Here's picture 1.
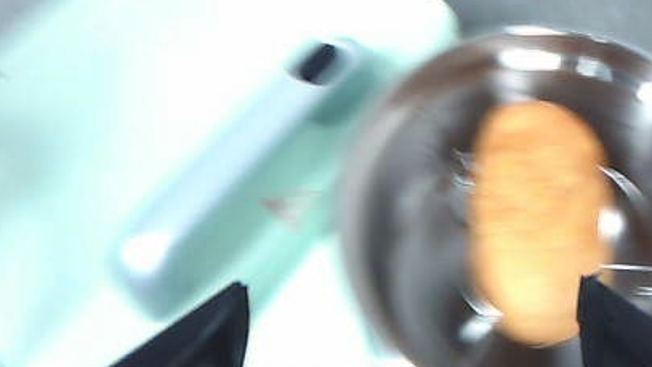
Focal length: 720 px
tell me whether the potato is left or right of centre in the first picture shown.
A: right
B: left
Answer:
A: right
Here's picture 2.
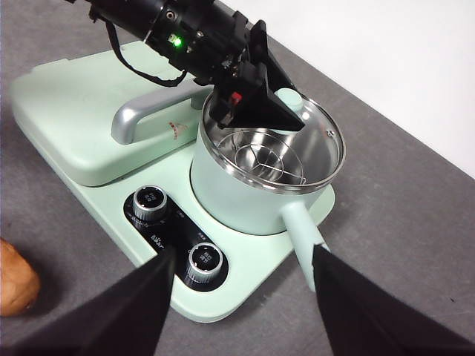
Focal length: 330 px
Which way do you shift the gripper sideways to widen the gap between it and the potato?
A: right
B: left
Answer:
A: right
